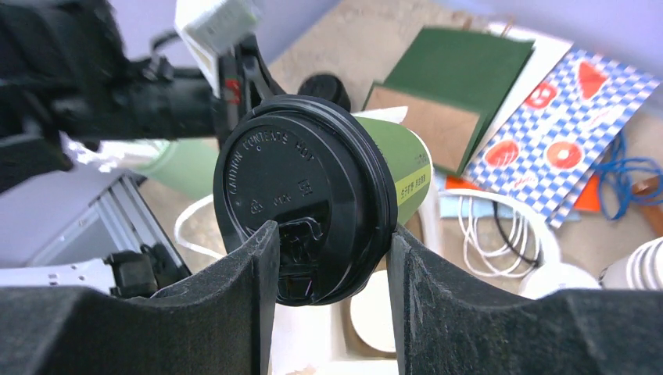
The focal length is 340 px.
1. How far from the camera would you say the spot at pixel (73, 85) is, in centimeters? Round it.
I'd say 21 cm.
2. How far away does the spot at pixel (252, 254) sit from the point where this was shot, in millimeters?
Roughly 102 mm from the viewpoint.
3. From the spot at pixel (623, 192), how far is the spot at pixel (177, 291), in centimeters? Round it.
Roughly 57 cm.
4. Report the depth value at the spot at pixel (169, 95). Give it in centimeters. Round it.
Its depth is about 24 cm.
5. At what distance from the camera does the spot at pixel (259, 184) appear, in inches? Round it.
Maybe 6 in.
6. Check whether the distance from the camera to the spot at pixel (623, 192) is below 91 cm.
yep
